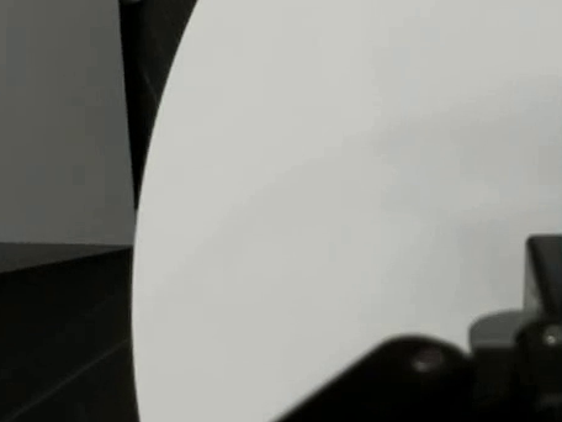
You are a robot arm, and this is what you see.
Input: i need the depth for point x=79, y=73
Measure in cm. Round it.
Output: About 130 cm.
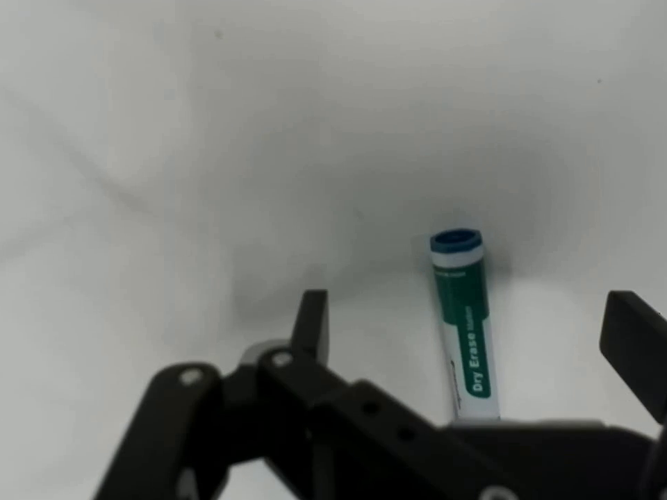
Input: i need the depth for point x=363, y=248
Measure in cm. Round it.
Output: About 20 cm.
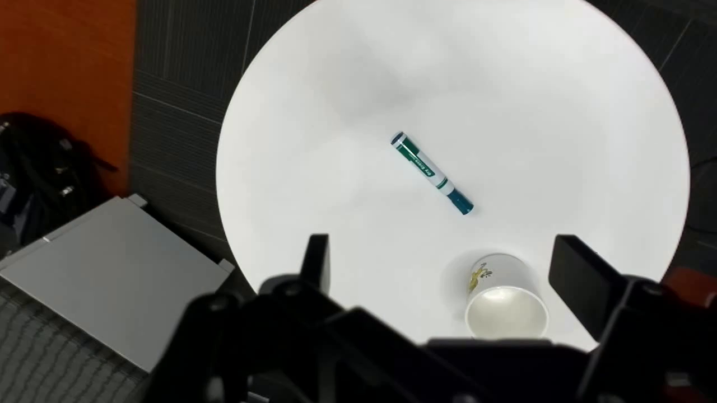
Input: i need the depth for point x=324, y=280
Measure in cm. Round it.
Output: About 14 cm.
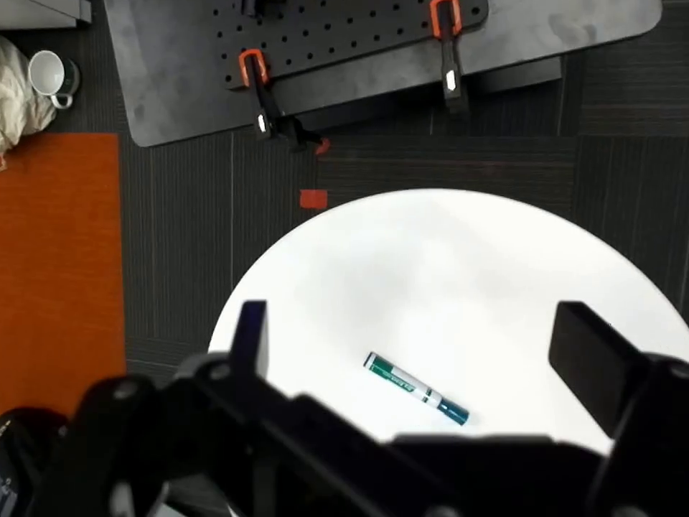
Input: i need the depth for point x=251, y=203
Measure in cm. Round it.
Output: About 134 cm.
